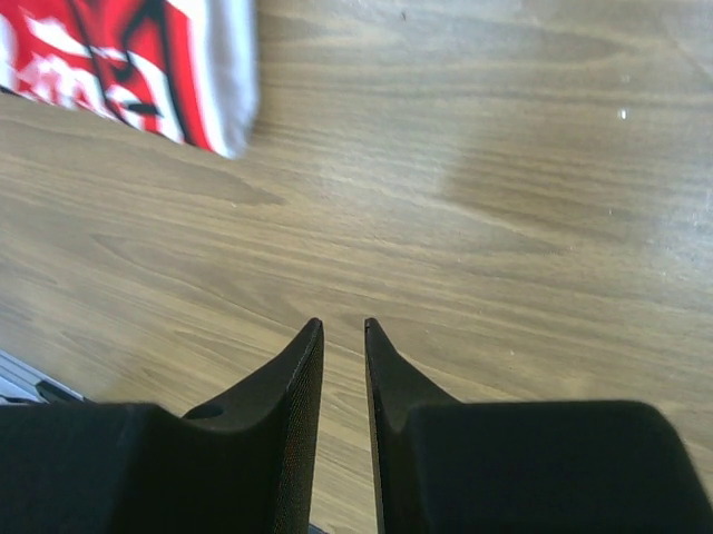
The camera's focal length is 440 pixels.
Which sits in front relative to the camera, the Coca-Cola tee near [134, 67] or the surface at [267, 328]?
=> Coca-Cola tee near [134, 67]
camera to the surface at [414, 138] distance pls
[cm]
=> 18.0
What is the Euclidean distance between the surface at [129, 384] and the surface at [414, 138]? [cm]
=> 39.2
Depth to the surface at [544, 457], please. [cm]
=> 3.1
Let me know the depth of the surface at [428, 249]. [cm]
=> 20.2
